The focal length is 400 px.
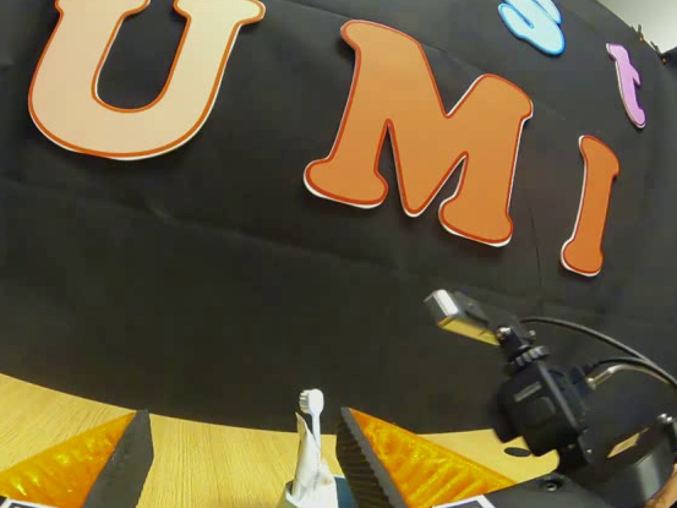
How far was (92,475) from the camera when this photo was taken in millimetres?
76

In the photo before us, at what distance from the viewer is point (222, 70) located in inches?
18.21

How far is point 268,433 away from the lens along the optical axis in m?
0.550

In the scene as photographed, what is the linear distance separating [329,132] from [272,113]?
8.4 cm

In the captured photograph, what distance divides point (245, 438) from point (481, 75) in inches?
30.47

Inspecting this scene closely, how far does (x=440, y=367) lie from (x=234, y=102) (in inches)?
22.31

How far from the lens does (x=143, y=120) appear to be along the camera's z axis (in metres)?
0.434

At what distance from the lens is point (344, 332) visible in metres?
0.567

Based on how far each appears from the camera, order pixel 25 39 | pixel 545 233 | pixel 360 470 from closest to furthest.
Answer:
pixel 360 470 < pixel 25 39 < pixel 545 233

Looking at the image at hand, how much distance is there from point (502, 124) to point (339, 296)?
438 millimetres

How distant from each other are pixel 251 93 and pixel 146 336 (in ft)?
1.328

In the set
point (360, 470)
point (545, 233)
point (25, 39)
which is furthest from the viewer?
point (545, 233)

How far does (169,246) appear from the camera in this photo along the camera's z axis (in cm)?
46.9

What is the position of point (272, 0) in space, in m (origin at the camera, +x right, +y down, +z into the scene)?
(-0.073, -0.445, 0.484)

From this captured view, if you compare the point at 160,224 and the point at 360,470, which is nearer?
the point at 360,470

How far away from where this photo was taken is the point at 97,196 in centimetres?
43.0

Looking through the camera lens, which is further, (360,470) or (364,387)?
(364,387)

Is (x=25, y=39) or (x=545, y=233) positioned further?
(x=545, y=233)

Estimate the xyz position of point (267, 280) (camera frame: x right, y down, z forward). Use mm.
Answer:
(-95, 41, 518)

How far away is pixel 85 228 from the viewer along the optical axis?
0.430 metres

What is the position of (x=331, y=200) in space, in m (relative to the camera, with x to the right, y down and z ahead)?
(-0.008, -0.083, 0.530)

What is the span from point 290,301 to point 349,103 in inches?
12.86

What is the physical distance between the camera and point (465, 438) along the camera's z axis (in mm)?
657
